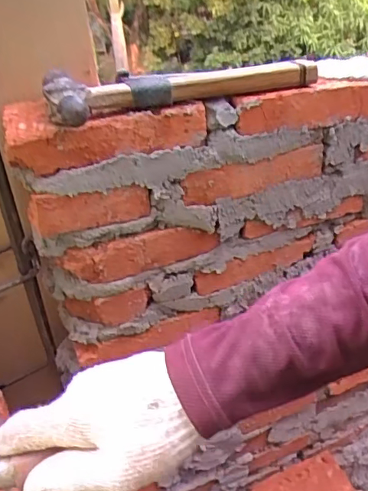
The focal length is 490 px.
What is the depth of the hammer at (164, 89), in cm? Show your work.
Opposite edges: (45, 97), (316, 82)
Real size parallel to the image plane ~ 28.7 cm
Apparent size = sqrt((316 - 45)**2 + (97 - 82)**2) = 271 px
Depth = focal length * real size / apparent size = 490 * 28.7 / 271 = 51.9 cm
